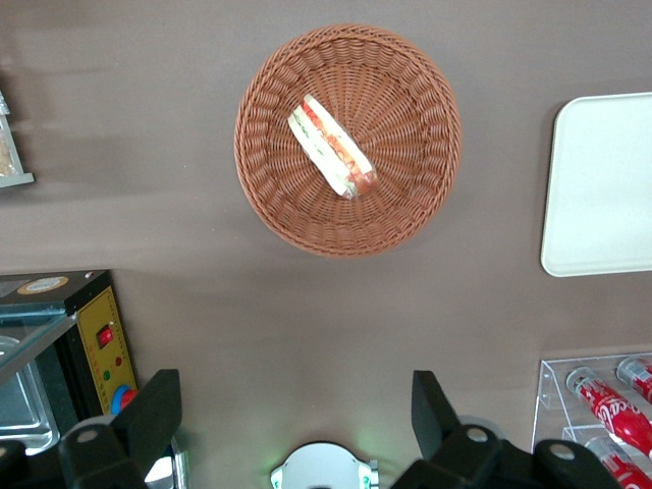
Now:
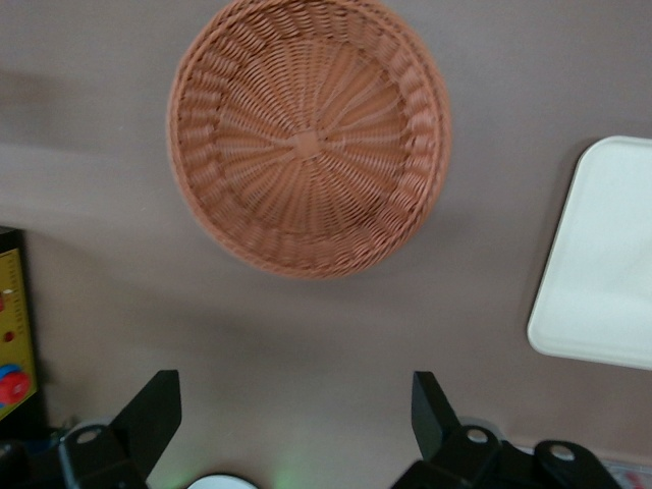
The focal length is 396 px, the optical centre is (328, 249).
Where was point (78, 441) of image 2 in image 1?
on the gripper
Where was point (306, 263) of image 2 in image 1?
[362, 244]
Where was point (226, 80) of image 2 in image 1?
[271, 111]
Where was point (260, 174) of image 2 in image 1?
[309, 181]
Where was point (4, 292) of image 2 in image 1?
[109, 324]
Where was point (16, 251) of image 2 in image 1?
[110, 288]
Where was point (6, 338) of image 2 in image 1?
[117, 363]
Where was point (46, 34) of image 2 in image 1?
[114, 102]
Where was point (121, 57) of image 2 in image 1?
[179, 109]
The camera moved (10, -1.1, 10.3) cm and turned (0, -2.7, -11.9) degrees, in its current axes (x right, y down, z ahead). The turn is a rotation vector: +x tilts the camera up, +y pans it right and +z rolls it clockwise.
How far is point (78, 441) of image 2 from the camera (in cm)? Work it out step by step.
In image 1: it moves with the camera, so can't triangulate
Estimated depth: about 10.1 cm
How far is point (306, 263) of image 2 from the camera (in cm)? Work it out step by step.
In image 1: (362, 244)
Lens distortion: small
Corrected for the turn = (362, 244) rotated by (0, 2.7, 11.9) degrees = (381, 253)
Shift in x = 381 - 306 = 75 px
Pixels from centre = 381 - 328 = 53 px
Depth = (focal length * move right - pixels from centre * move ahead) / shift = (396 * 10 - 53 * 10.3) / 75 = (3960 - 545.9) / 75 = 3414.1 / 75 = 45.5 cm
